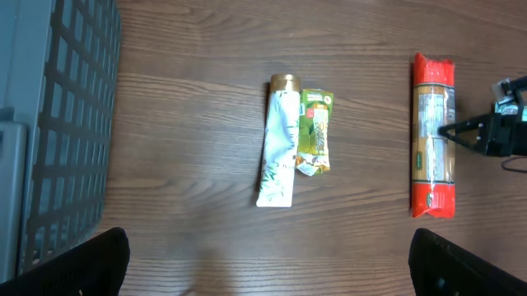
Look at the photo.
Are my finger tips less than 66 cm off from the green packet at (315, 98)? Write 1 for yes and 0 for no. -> 1
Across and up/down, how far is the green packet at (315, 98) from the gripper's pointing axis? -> right: 8.2 cm, then down: 4.4 cm
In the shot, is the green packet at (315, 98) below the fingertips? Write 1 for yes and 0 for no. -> 0
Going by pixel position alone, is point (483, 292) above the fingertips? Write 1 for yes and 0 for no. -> 0
